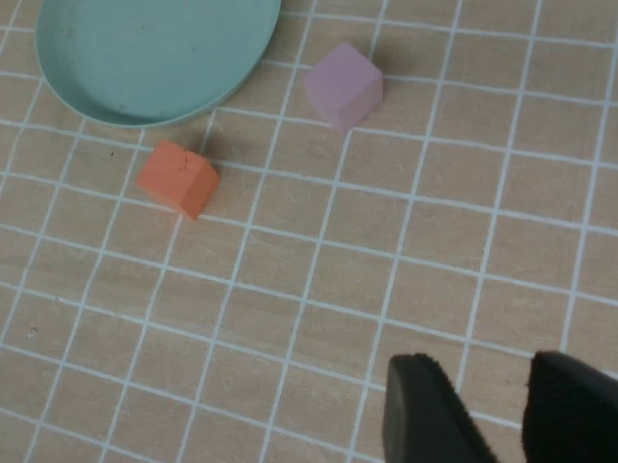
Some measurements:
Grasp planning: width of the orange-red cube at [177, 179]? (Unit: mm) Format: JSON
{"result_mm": 46}
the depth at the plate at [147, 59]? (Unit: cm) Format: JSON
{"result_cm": 45.6}
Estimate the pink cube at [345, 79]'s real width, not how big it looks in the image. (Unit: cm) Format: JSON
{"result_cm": 4.3}
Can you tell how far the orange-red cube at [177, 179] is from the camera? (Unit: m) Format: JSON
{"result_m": 0.385}
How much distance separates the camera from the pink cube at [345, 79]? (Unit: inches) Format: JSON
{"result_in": 14.8}
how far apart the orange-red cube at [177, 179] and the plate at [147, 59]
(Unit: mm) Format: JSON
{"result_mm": 124}
